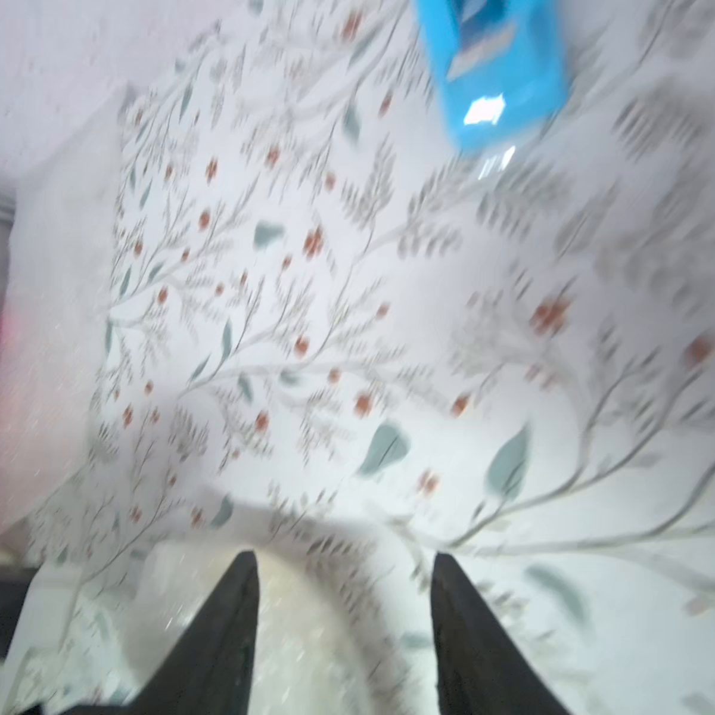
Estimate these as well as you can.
viewer distance to the blue tape dispenser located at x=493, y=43: 152 mm
alignment offset from the tool axis to the blue tape dispenser: Right: 55 mm, then up: 118 mm
